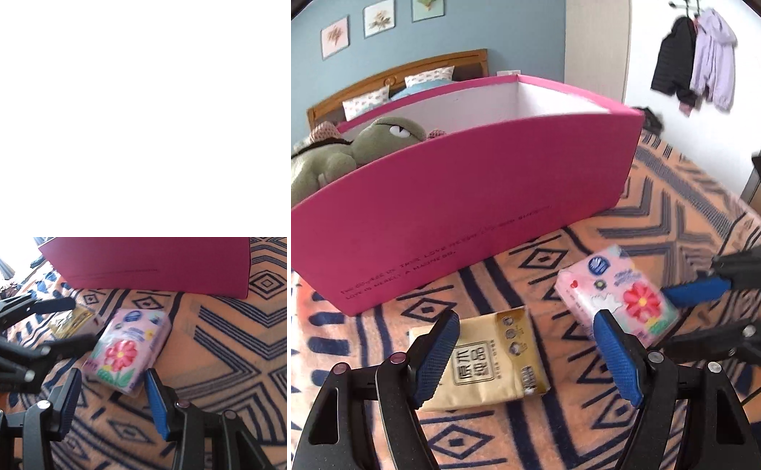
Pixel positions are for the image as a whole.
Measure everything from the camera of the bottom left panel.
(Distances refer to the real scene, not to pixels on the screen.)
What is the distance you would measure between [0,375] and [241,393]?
174 mm

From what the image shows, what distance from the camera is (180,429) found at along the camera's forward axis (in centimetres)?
7.1

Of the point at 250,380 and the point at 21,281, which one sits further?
the point at 21,281

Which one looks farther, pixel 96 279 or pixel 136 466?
pixel 96 279

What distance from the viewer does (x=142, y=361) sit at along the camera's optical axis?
0.401ft

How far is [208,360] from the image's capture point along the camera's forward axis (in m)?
0.127

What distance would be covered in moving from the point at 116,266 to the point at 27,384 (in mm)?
154

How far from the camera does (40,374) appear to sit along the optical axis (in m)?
0.104

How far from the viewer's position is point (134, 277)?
0.579 ft

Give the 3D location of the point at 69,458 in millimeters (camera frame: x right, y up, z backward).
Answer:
(-57, -95, -114)

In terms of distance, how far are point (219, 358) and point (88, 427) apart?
122 millimetres

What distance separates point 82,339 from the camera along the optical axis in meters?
0.132

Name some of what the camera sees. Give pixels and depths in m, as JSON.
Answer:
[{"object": "pink box", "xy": [159, 250], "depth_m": 0.126}, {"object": "beige pack", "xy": [69, 320], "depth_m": 0.178}, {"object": "pink flowered tissue pack", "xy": [126, 347], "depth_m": 0.127}]

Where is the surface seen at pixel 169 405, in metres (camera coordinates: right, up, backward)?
(0.014, -0.027, -0.083)

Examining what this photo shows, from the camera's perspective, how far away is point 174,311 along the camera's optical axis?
162mm

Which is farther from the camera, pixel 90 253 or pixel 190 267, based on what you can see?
pixel 90 253

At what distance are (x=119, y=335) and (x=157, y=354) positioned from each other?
1.36 inches

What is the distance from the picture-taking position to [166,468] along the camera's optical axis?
9.4cm
